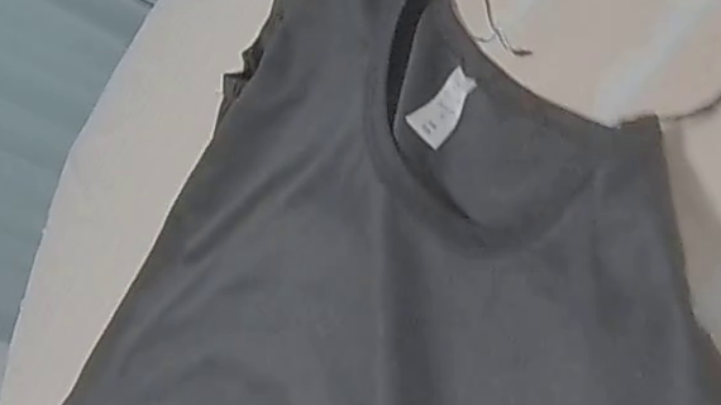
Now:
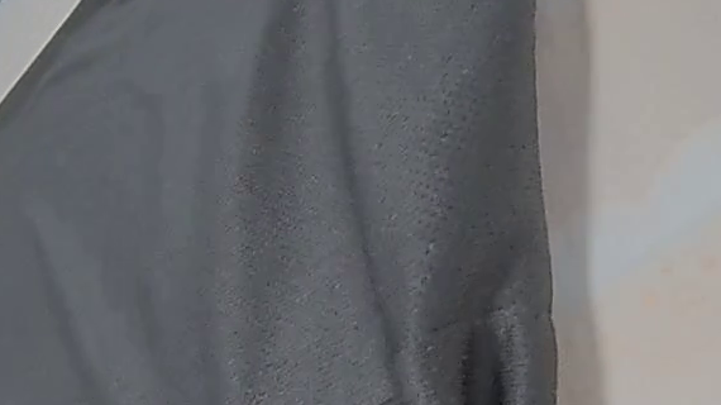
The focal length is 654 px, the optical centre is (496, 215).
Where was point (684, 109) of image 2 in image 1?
out of view
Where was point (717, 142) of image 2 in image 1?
out of view
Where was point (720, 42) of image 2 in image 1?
out of view
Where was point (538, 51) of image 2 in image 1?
out of view
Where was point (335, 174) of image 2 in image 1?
out of view
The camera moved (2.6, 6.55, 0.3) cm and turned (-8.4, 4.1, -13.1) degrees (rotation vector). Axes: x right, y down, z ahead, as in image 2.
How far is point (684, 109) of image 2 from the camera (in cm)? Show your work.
Match in image 1: out of view, so can't triangulate
Depth by eye ≈ 12.2 cm
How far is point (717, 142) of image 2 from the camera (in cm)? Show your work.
Match in image 1: out of view, so can't triangulate
Depth by eye ≈ 11.4 cm
